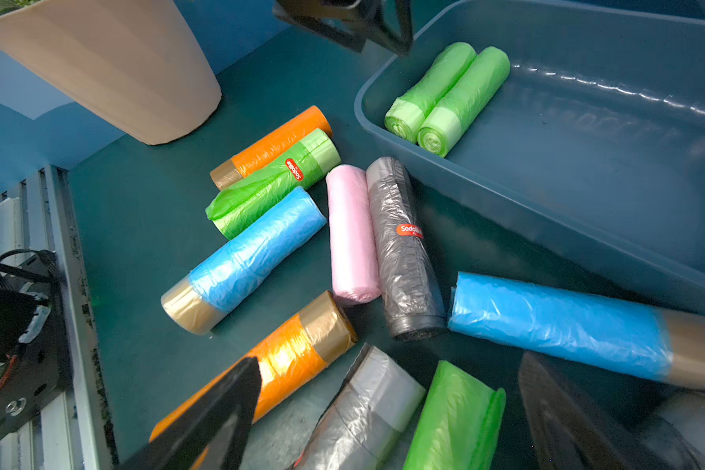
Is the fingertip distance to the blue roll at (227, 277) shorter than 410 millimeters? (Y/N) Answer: Y
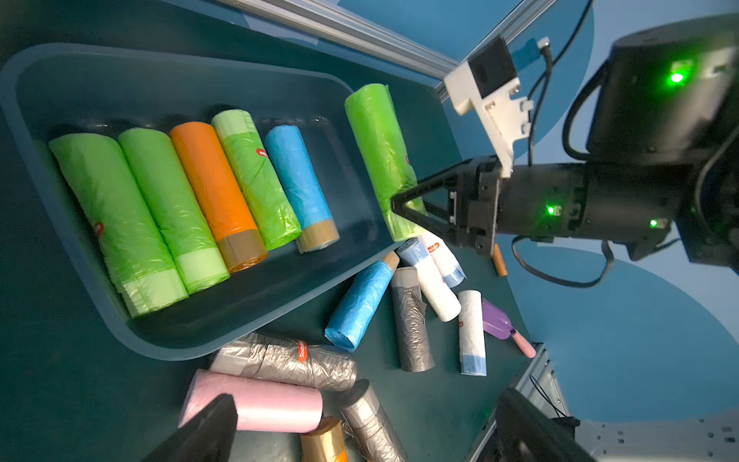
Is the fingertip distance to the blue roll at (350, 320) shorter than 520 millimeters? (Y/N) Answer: Y
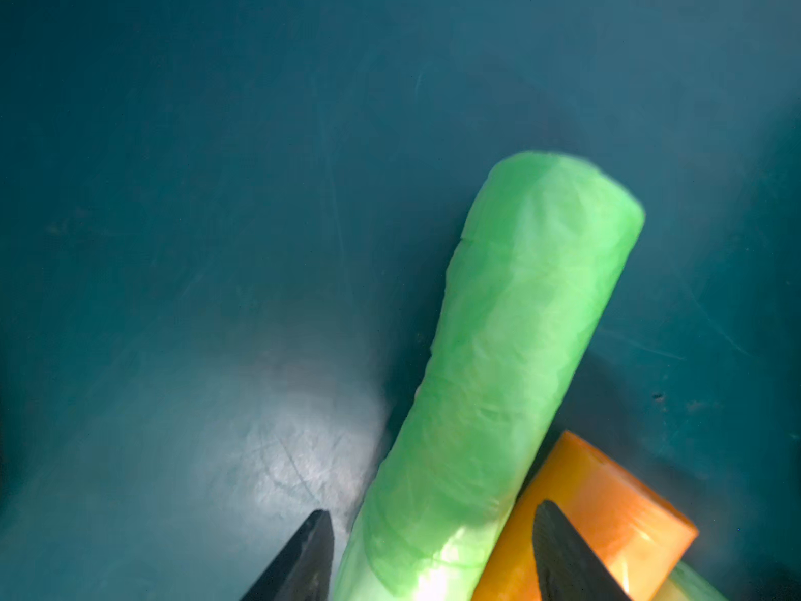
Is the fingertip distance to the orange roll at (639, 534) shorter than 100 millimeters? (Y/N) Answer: Y
